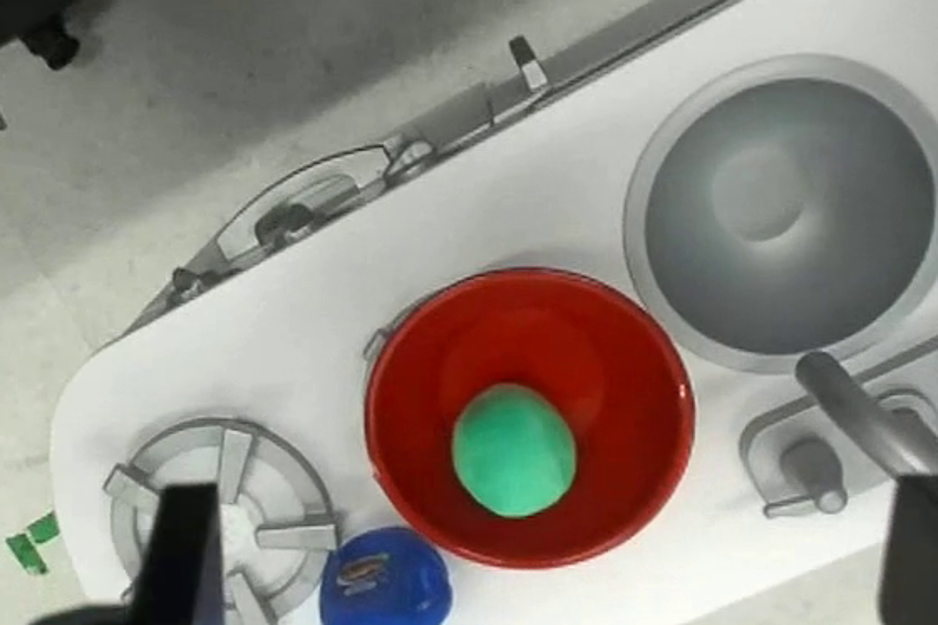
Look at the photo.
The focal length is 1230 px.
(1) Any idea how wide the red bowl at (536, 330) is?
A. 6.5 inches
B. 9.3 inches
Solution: A
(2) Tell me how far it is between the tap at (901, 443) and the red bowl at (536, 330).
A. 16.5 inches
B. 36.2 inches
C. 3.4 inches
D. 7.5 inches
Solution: D
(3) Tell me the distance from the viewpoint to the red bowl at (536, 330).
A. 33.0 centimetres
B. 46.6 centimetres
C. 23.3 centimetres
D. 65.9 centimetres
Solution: D
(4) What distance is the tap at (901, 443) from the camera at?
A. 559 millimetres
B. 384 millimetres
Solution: A
